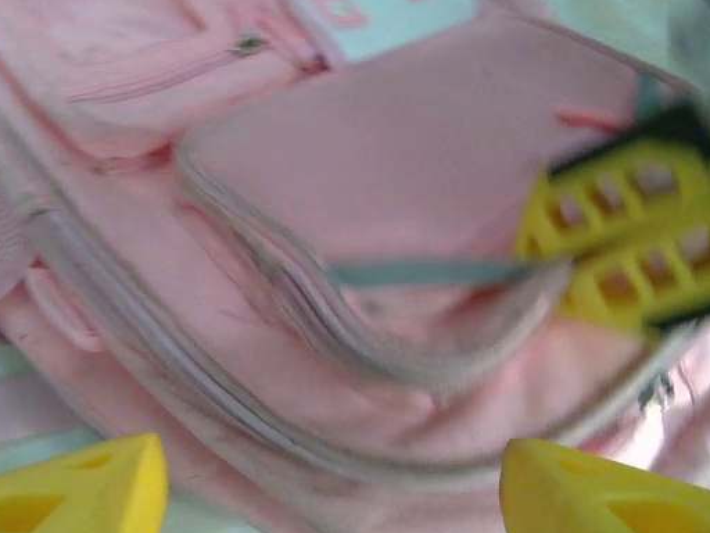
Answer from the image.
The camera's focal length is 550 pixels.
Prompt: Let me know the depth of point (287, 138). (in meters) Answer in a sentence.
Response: From the lens, point (287, 138) is about 0.209 metres away.

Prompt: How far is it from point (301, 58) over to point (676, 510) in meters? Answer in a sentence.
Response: From point (301, 58) to point (676, 510) it is 0.242 metres.

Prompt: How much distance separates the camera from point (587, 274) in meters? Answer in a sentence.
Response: Point (587, 274) has a depth from the camera of 0.154 metres.

